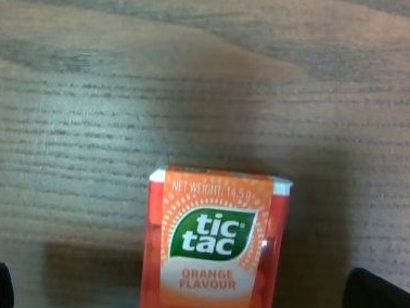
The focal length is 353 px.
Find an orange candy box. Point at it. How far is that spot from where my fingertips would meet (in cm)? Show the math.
Where the fingertips would meet: at (170, 290), depth: about 9.6 cm
Orange candy box: at (213, 263), depth: about 9.3 cm
Forward = object depth - fingertip depth = 9.3 - 9.6 = -0.3 cm
Right of the fingertips: about 1.1 cm
Down from the fingertips: about -0.9 cm
Total distance = sqrt(forward^2 + right^2 + down^2) = sqrt((-0.3)^2 + 1.1^2 + (-0.9)^2) = 1.5 cm
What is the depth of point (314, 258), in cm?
10.8
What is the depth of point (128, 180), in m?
0.11
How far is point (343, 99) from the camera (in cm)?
10.4
